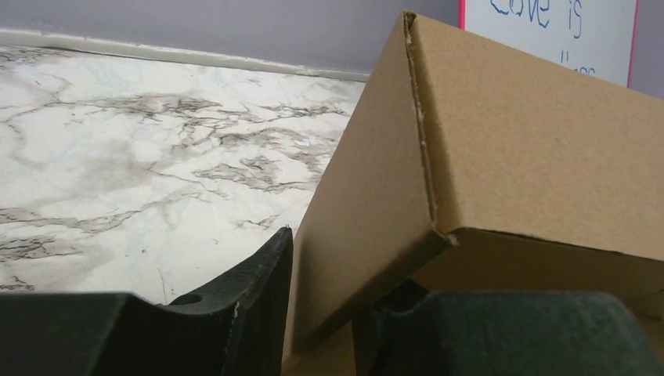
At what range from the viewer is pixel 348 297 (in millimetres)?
87

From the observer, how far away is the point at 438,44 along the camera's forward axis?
3.50 inches

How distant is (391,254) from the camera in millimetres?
71

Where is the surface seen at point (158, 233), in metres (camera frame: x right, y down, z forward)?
(-0.116, 0.027, 0.222)

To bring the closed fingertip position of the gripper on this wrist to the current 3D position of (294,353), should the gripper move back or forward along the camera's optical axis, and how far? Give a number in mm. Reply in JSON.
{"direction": "back", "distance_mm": 27}

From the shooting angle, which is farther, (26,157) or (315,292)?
(26,157)

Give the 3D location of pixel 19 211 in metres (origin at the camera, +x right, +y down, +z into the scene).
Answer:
(-0.189, 0.012, 0.201)

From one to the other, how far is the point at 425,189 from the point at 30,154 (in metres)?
0.279

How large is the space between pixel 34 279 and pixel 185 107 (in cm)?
18.5

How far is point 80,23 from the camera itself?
1.099 feet

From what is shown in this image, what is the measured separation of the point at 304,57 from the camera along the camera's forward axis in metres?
0.460

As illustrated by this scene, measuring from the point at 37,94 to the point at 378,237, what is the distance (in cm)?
32.2

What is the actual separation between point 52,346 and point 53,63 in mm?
368

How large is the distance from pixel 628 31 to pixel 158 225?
713 mm

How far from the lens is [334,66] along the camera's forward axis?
486 millimetres

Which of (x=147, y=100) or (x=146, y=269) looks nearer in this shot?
(x=146, y=269)

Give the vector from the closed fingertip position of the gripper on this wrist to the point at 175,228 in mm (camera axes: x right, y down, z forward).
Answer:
(-101, 6, 79)

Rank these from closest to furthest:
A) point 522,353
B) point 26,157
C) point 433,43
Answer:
point 522,353 < point 433,43 < point 26,157

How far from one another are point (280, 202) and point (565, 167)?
22.2 centimetres

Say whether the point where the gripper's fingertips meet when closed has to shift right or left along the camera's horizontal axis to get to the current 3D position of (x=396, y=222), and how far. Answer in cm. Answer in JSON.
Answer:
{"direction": "right", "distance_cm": 2.0}

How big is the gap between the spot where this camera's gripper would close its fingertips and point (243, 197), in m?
0.135

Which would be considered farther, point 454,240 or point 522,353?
point 454,240

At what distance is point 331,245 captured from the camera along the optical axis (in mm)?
112

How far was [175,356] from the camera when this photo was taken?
0.046 metres

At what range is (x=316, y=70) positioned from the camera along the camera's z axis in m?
0.460

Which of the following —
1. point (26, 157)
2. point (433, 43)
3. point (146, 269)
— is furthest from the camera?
point (26, 157)

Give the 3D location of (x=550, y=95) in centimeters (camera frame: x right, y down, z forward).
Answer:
(6.0, -2.7, 9.3)
